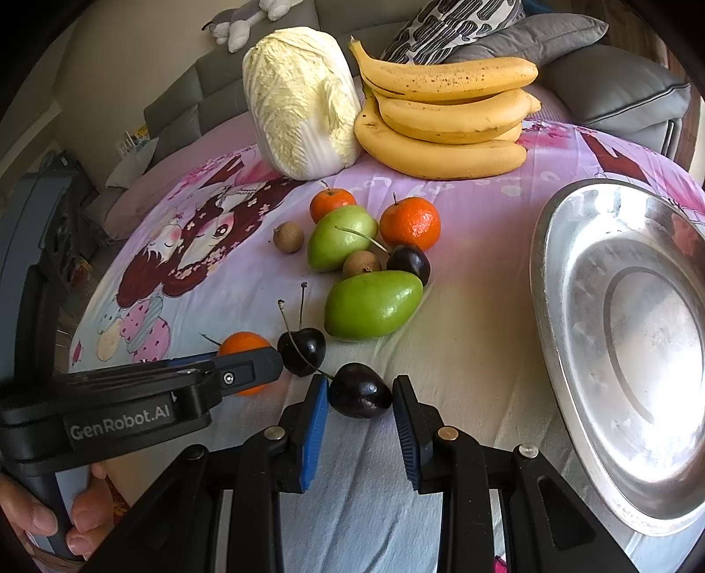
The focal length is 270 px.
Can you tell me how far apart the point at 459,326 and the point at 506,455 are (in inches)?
3.24

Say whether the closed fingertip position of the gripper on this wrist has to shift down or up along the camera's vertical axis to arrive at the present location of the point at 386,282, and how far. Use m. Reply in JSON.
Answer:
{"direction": "up", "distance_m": 0.051}

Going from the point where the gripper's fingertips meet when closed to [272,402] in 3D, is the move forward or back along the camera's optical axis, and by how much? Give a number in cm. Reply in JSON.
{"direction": "forward", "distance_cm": 1.9}

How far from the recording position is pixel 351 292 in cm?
14.2

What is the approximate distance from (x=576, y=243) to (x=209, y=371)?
0.716ft

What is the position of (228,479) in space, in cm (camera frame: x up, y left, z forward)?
(-5.1, 3.9, 6.3)

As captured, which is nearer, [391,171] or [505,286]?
[505,286]

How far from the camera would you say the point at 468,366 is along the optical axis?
0.419 feet

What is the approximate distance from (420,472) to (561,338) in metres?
0.102

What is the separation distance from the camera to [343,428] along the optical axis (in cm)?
12.8

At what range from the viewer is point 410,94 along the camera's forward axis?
0.182 m

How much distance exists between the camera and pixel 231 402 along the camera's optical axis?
0.155 meters

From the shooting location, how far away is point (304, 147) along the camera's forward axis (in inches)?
8.71

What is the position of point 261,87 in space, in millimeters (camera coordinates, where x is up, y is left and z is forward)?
(193, 83, 164)

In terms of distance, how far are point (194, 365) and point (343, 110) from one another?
20.2 cm

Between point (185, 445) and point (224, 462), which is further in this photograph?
point (185, 445)

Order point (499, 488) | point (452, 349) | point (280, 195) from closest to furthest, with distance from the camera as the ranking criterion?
1. point (499, 488)
2. point (452, 349)
3. point (280, 195)

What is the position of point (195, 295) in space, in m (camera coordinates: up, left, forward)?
(0.015, 0.156, 0.229)

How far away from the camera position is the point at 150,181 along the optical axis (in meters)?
0.922

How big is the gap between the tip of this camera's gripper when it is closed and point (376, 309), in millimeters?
39

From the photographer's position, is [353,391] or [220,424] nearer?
[353,391]

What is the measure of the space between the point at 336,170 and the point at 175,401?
0.878ft

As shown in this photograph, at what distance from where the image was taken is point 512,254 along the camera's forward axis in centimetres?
15.3

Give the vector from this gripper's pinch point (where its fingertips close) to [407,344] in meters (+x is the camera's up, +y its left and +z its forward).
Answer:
(0.018, -0.026, 0.015)

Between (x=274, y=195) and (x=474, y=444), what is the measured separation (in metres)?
0.305

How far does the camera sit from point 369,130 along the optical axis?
216 mm

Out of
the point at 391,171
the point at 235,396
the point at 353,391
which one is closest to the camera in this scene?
the point at 353,391
